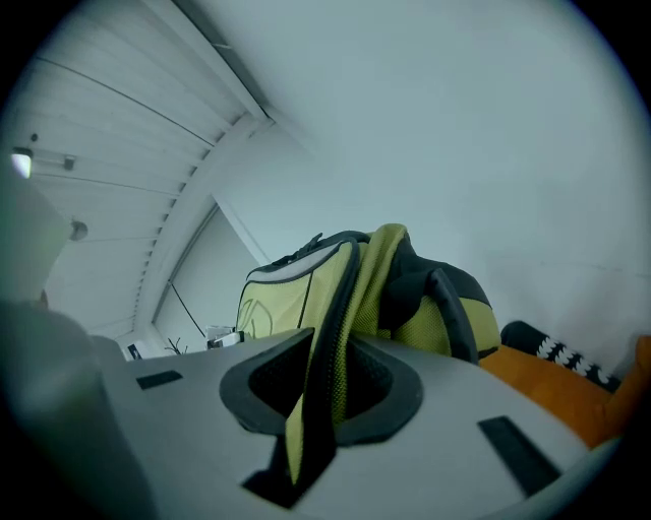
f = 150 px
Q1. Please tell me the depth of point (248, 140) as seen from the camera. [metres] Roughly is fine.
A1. I'd estimate 1.3 m.

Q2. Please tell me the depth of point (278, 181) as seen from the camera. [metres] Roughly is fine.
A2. I'd estimate 1.3 m.

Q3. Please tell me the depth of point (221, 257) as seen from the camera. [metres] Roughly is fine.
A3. I'd estimate 1.6 m.

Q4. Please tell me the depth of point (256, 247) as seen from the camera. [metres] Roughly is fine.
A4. I'd estimate 1.4 m.

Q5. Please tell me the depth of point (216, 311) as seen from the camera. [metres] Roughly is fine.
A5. I'd estimate 1.7 m.

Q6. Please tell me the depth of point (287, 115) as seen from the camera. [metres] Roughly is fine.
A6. I'd estimate 1.0 m.

